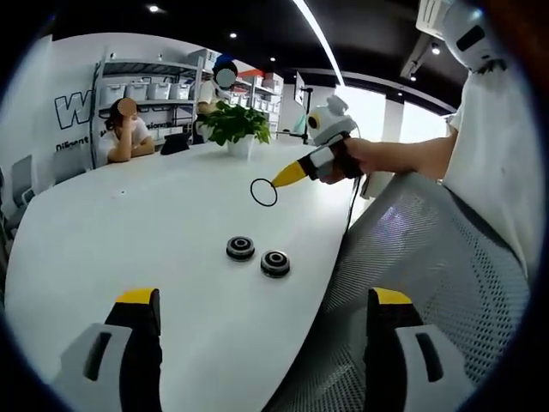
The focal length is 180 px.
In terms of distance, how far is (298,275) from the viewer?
0.818ft

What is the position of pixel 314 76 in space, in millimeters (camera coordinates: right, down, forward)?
(1479, -4390, 4736)

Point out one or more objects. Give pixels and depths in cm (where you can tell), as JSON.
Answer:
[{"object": "table", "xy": [129, 223], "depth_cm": 29.9}, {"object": "ring", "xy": [253, 193]}]

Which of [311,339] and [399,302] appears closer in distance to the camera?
[399,302]

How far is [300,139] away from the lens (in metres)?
2.50

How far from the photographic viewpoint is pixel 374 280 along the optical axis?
0.19m

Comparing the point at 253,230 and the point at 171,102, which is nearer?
the point at 253,230

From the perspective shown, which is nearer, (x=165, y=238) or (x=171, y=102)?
(x=165, y=238)

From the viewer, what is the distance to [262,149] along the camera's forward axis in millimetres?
1252

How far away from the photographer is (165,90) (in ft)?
5.47

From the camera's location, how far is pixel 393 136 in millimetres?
4411

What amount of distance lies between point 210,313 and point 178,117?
3209mm

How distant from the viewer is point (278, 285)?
23.0cm

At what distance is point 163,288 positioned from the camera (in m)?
0.19

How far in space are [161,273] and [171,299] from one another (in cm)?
5.0

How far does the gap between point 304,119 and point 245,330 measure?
230.5cm

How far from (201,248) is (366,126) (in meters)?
6.04

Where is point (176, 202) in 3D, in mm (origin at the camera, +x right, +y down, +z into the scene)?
(-235, -16, 411)
